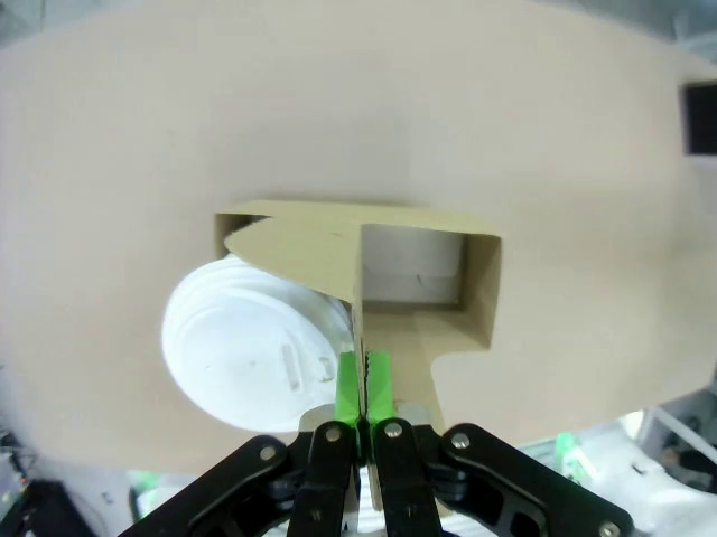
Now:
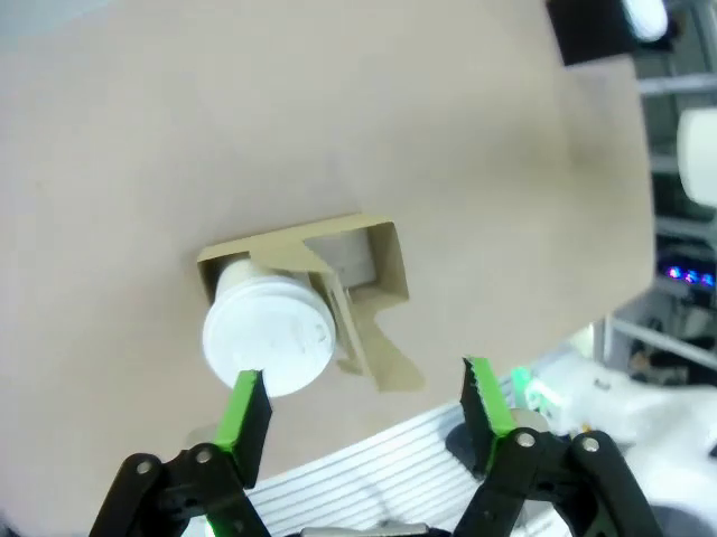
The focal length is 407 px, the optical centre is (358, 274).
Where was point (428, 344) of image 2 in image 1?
[500, 388]
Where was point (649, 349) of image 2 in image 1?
[682, 446]
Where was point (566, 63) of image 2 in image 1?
[690, 151]
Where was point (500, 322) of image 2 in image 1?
[570, 385]
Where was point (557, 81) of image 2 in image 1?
[678, 168]
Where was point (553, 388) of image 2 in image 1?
[592, 460]
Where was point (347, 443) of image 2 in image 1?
hidden
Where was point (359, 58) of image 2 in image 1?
[510, 100]
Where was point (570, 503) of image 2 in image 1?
on the gripper
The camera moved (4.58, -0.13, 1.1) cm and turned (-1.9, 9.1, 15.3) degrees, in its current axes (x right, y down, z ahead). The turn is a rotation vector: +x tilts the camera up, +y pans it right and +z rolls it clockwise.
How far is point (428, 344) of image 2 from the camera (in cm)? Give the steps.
In image 1: (500, 388)
Lens distortion: too large to triangulate
Depth ≈ 51.2 cm
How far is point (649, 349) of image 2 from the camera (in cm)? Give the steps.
In image 1: (682, 446)
Lens distortion: too large to triangulate
Depth ≈ 210.3 cm
